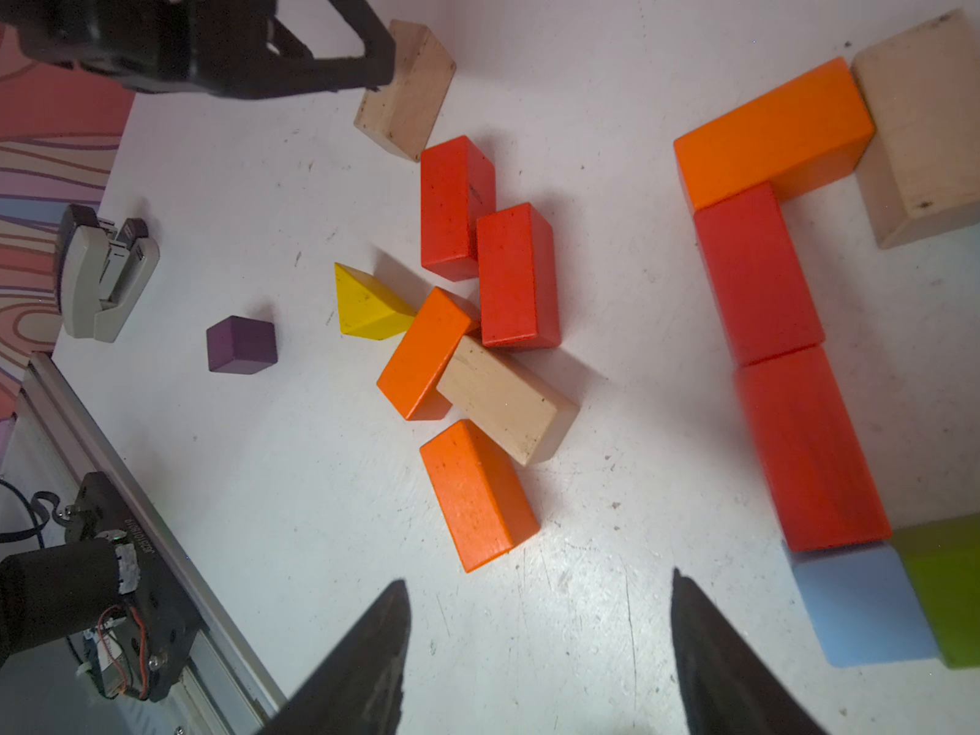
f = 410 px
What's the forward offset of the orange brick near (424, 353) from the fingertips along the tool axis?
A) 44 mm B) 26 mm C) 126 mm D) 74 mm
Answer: C
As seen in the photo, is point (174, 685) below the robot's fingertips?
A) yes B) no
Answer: A
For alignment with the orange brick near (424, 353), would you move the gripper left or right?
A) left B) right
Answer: A
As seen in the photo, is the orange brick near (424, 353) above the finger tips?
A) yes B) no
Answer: A
